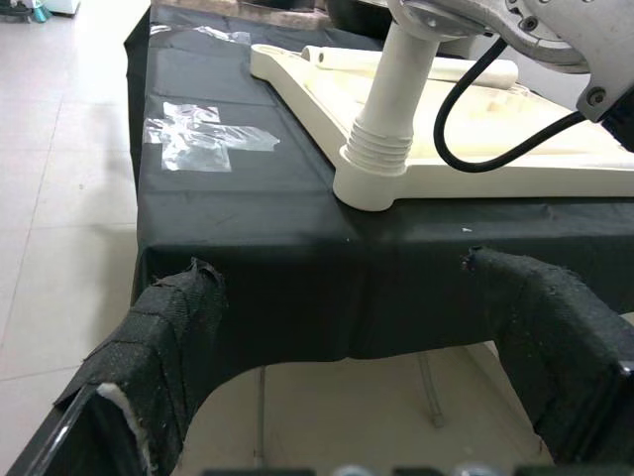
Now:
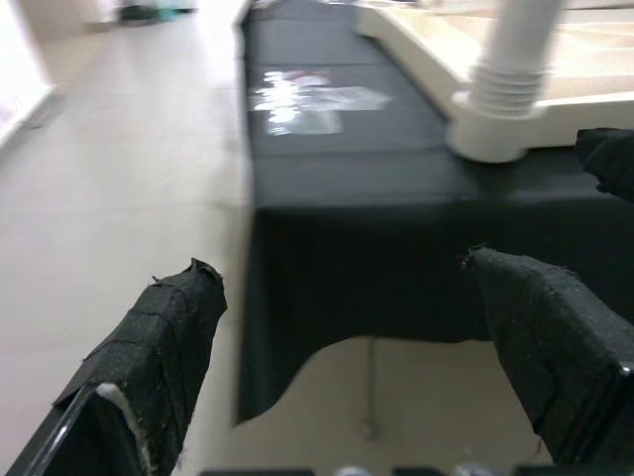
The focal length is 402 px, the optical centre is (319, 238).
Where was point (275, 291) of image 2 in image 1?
hidden
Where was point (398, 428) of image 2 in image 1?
[290, 456]
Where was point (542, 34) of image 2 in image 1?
[406, 107]
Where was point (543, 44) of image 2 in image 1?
[407, 115]
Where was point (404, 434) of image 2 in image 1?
[296, 461]
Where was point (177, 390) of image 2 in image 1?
on the gripper
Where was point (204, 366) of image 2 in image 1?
on the gripper
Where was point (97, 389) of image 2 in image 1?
on the gripper
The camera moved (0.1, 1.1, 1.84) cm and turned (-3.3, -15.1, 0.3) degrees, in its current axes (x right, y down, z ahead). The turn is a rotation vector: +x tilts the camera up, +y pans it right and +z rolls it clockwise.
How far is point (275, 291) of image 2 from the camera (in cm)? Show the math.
Match in image 1: hidden, so can't triangulate
Depth by eye ≈ 23.5 cm
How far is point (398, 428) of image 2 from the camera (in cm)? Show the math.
Match in image 1: (290, 456)
Lens distortion: small
Corrected for the turn = (290, 456) rotated by (3.3, 15.1, -0.3) degrees = (397, 430)
Shift in y = 430 − 428 = 2 px, too small to triangulate
Depth by eye ≈ 79.7 cm
